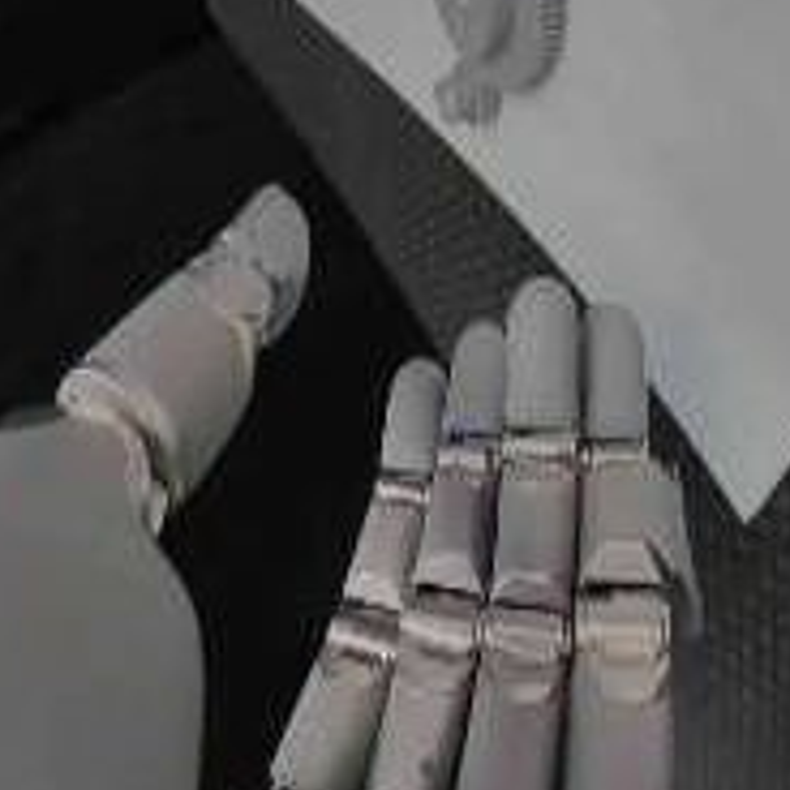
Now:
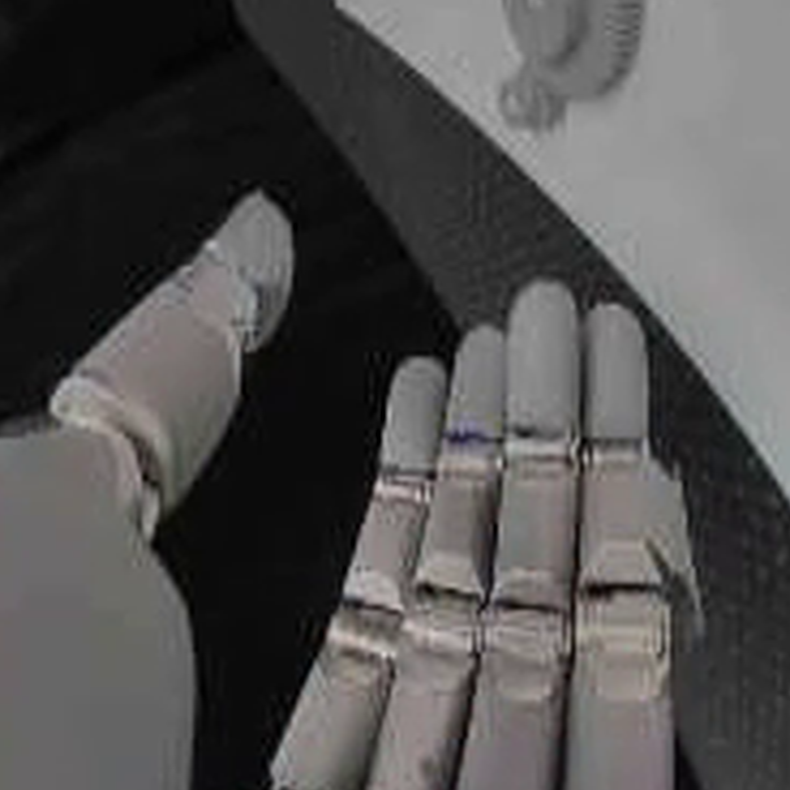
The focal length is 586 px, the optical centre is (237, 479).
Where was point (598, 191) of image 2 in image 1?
[534, 182]
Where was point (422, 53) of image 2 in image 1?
[375, 50]
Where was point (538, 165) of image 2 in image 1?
[479, 158]
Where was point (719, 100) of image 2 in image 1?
[638, 92]
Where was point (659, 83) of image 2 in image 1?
[584, 77]
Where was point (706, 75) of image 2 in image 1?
[626, 67]
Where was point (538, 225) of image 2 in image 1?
[483, 217]
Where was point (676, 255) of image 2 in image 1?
[605, 243]
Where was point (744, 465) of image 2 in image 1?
[677, 448]
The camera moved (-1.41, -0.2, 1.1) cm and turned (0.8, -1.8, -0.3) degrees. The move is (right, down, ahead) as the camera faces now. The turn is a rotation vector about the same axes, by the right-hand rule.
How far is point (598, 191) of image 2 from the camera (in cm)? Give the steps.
Match in image 1: (534, 182)
Lens distortion: too large to triangulate
Depth ≈ 18.6 cm
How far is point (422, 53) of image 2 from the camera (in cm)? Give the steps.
Match in image 1: (375, 50)
Lens distortion: too large to triangulate
Depth ≈ 28.5 cm
